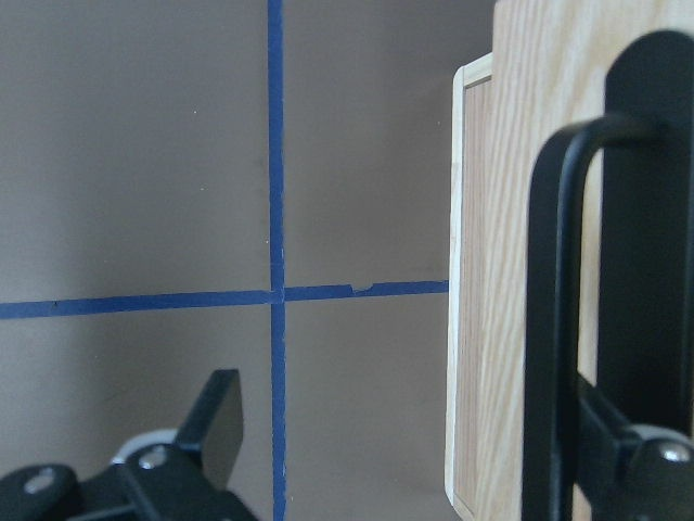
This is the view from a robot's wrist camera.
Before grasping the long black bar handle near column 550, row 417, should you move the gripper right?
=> Yes.
